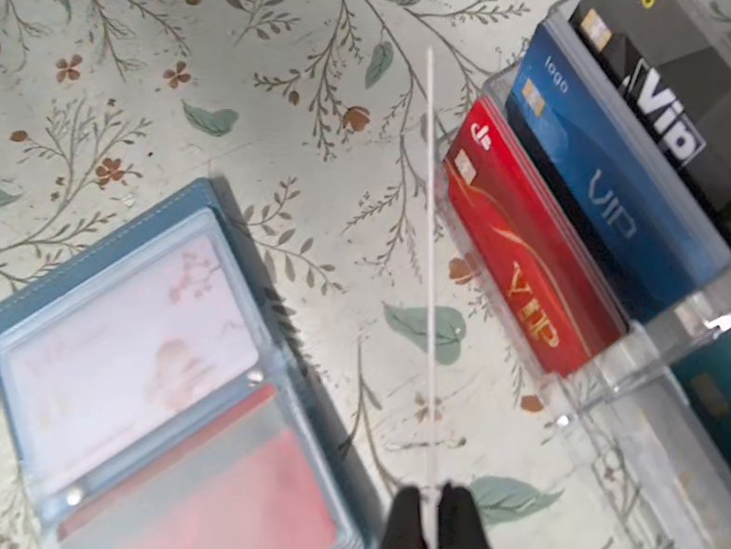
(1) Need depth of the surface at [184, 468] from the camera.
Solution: I'd say 9.5 inches.
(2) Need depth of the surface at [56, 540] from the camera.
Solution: I'd say 9.6 inches.
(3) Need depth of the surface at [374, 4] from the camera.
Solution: I'd say 10.9 inches.
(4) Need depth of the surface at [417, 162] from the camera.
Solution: I'd say 10.2 inches.
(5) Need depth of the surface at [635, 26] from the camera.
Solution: I'd say 6.6 inches.
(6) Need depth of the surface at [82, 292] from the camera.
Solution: I'd say 10.5 inches.
